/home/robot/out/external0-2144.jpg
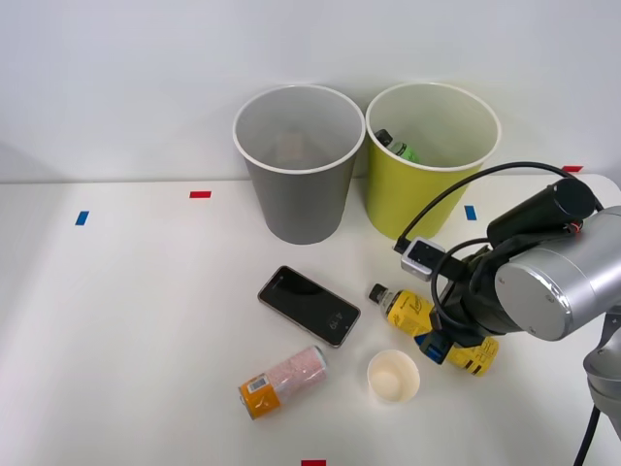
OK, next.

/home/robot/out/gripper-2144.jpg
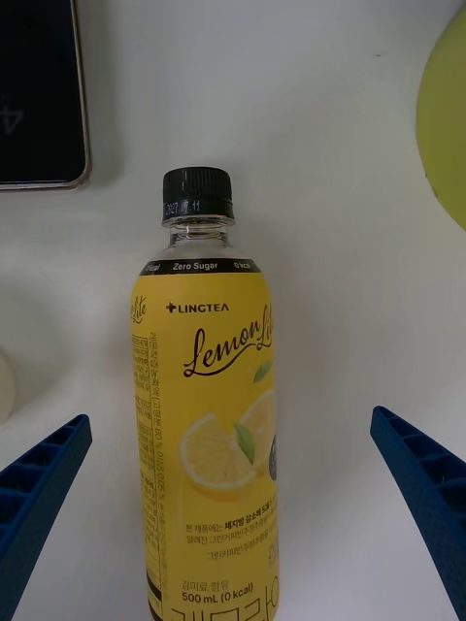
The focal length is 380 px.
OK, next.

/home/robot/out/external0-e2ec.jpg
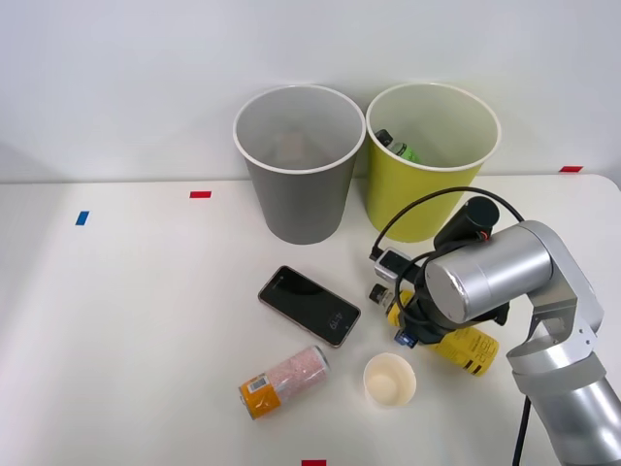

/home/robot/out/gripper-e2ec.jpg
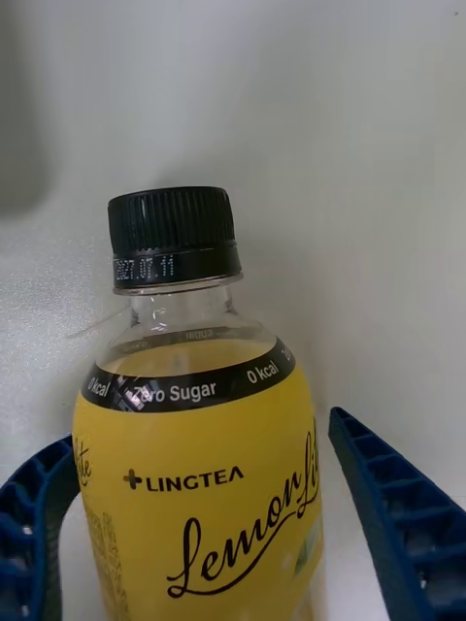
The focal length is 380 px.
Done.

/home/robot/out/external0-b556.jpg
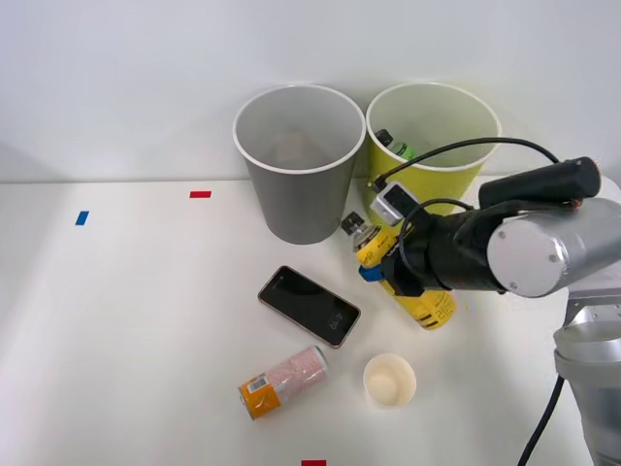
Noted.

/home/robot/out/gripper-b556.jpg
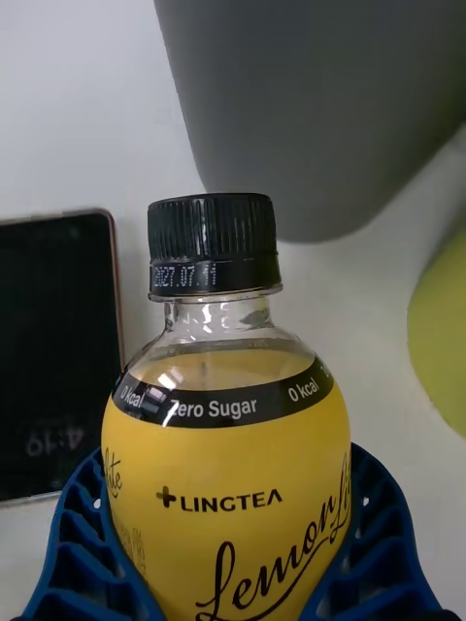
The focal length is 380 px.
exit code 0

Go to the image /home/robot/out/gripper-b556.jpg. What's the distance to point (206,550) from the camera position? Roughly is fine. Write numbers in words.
three inches
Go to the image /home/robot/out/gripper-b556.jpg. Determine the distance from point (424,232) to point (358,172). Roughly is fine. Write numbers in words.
five inches
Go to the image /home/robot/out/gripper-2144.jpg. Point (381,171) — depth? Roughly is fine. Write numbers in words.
nine inches
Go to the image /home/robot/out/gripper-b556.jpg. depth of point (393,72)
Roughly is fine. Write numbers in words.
five inches
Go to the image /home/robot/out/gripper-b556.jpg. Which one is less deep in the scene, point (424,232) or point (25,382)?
point (25,382)
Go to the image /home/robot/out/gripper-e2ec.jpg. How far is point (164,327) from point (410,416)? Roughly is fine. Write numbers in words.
five inches
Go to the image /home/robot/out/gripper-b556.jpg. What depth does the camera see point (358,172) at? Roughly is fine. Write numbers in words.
seven inches
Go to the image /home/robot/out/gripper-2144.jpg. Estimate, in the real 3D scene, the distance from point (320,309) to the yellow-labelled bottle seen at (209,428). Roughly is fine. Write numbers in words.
four inches
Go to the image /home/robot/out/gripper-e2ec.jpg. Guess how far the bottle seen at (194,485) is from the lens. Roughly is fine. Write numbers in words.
three inches
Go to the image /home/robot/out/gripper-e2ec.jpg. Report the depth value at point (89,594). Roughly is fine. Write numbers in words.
six inches
